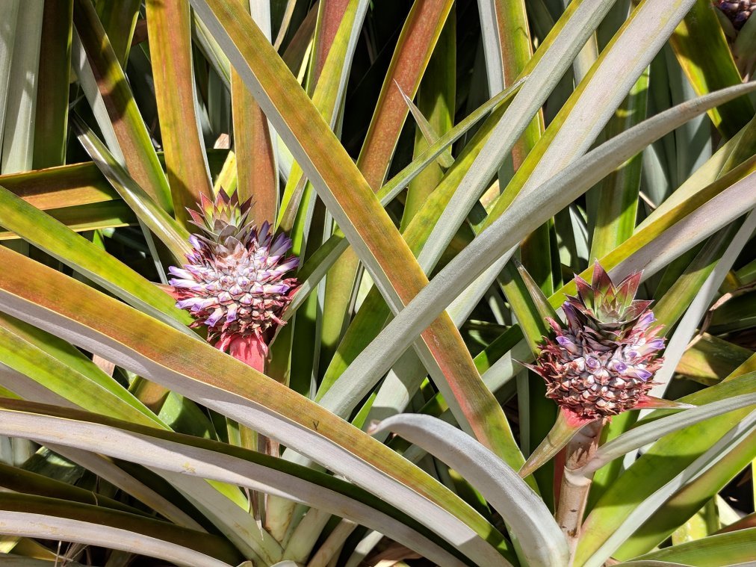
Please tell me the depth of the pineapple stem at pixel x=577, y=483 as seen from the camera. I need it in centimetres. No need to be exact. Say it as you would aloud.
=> Forty-nine centimetres
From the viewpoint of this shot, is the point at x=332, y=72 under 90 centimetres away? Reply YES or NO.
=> YES
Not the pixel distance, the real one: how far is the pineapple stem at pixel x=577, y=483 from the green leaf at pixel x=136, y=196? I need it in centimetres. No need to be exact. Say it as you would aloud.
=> Thirty-seven centimetres
